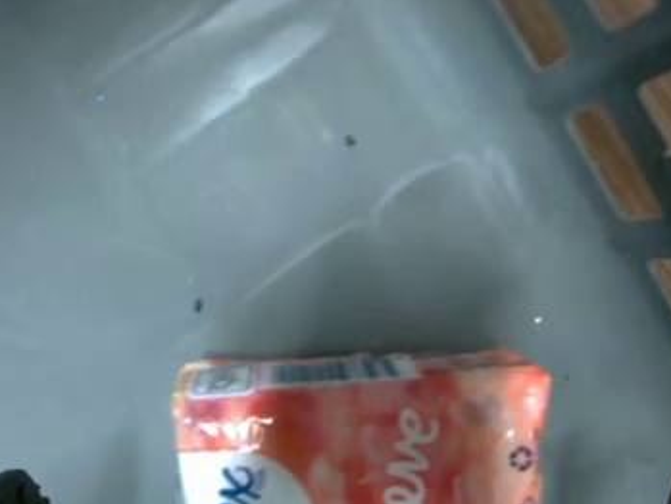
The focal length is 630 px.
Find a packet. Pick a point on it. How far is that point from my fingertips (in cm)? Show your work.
Where the fingertips would meet: at (348, 503), depth ≈ 9.5 cm
Packet: at (360, 462), depth ≈ 11.6 cm
Ahead = object depth - fingertip depth = 11.6 - 9.5 = 2.1 cm
Right of the fingertips ≈ 0.2 cm
Down from the fingertips ≈ 0.0 cm
Total distance = sqrt(ahead^2 + right^2 + down^2) = sqrt(2.1^2 + 0.2^2 + 0.0^2) = 2.1 cm
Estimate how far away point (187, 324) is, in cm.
14.1
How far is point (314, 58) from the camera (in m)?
0.139
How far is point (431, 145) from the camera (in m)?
0.145
